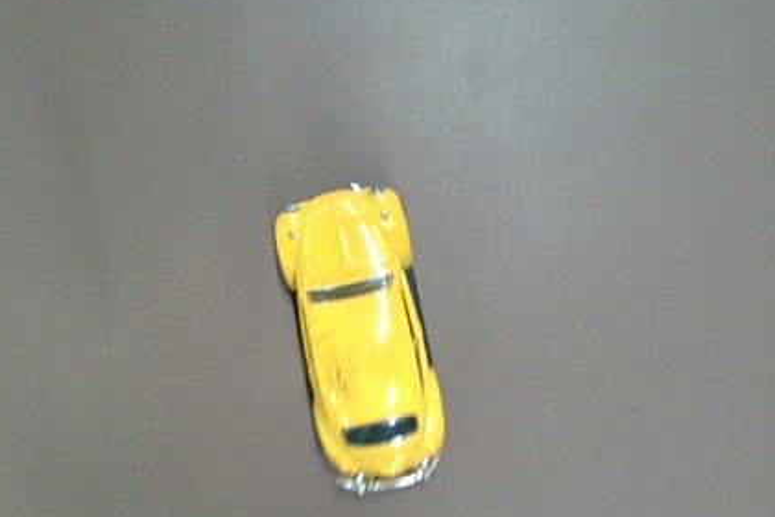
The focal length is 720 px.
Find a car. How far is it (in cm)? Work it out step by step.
Pixel: (360, 338)
Opposite edges: (332, 193), (396, 485)
Size in the image = √((396 - 332)² + (485 - 193)²) = 299 px
Real size ≈ 10.5 cm
Distance from the camera = focal length × real size / size in the image = 720 × 10.5 / 299 = 25.3 cm
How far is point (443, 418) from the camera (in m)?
0.272
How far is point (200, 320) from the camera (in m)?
0.271
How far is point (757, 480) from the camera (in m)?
0.270
